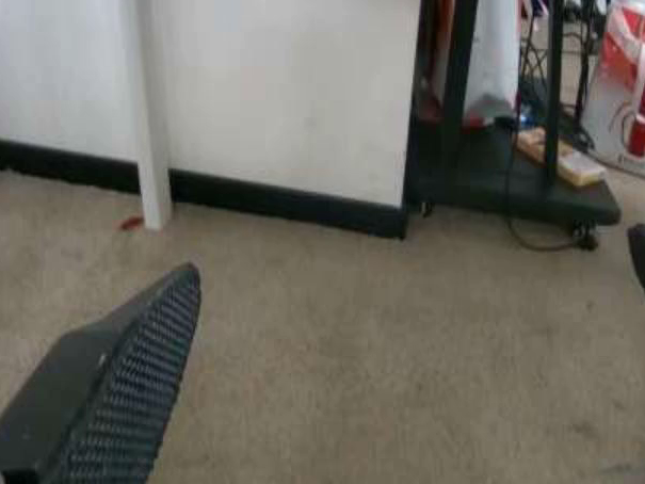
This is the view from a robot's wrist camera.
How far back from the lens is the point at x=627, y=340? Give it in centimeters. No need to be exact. Roughly 77 centimeters from the viewpoint.
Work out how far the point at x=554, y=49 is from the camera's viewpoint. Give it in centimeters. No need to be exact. 89 centimeters from the camera.
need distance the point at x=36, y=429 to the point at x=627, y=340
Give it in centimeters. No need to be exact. I get 86 centimeters.
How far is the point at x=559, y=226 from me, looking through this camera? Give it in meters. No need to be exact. Around 1.00 meters.
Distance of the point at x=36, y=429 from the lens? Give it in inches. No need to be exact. About 3 inches from the camera.
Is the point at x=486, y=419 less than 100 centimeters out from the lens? Yes.
